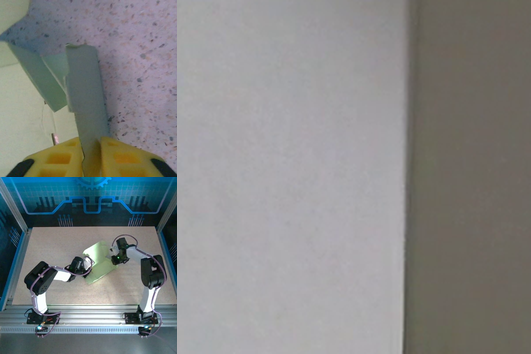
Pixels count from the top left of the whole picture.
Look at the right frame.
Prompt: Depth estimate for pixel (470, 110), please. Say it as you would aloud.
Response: thirteen centimetres

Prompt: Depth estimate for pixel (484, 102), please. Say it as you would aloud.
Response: thirteen centimetres

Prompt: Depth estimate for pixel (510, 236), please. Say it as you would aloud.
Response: twelve centimetres

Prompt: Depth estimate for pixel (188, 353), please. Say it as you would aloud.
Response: six centimetres

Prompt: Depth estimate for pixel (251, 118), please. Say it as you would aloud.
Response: eight centimetres

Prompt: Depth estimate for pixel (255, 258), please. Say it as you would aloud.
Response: seven centimetres

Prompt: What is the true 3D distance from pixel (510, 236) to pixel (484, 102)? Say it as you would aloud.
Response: three centimetres

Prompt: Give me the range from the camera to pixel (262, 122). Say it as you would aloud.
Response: eight centimetres

